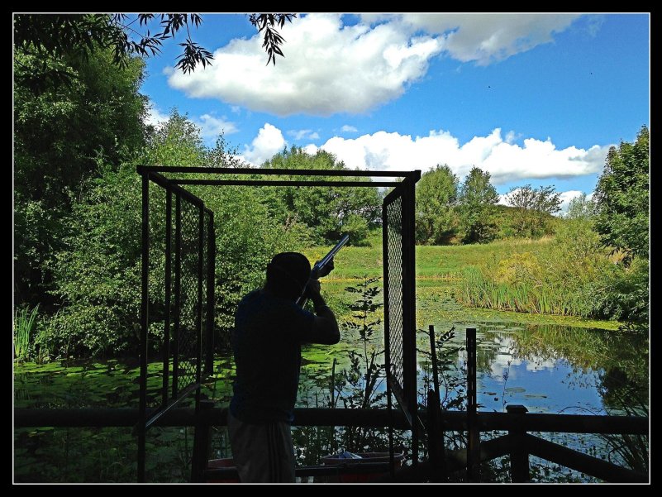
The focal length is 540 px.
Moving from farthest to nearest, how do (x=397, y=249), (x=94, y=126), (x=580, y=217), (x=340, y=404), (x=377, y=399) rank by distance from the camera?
(x=580, y=217) > (x=94, y=126) > (x=340, y=404) > (x=377, y=399) > (x=397, y=249)

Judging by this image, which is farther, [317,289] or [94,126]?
[94,126]

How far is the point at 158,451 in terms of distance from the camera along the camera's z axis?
3960 mm

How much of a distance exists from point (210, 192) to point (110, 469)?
430 cm

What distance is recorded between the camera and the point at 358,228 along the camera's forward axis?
17.9 metres

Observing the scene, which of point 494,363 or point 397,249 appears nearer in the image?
point 397,249

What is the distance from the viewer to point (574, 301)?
10.5m

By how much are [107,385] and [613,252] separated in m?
8.98

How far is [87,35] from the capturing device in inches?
148

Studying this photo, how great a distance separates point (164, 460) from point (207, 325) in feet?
4.93

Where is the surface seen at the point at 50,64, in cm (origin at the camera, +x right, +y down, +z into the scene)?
(-450, -296, 875)

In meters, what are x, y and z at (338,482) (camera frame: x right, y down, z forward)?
(0.03, 0.97, 2.25)

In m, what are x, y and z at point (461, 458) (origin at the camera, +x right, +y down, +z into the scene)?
(0.58, 0.94, 2.43)

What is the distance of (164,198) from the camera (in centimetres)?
727

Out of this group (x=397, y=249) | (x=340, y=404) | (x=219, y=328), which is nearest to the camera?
(x=397, y=249)

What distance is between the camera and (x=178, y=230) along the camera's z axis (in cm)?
233

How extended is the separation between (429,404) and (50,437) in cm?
379

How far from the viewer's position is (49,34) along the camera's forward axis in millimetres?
3650

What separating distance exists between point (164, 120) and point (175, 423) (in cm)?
1697

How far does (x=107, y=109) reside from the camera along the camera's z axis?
1044cm

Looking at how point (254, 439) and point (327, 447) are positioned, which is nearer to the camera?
point (254, 439)

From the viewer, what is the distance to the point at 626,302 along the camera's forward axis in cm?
854

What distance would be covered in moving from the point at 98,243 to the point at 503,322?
7.18 m
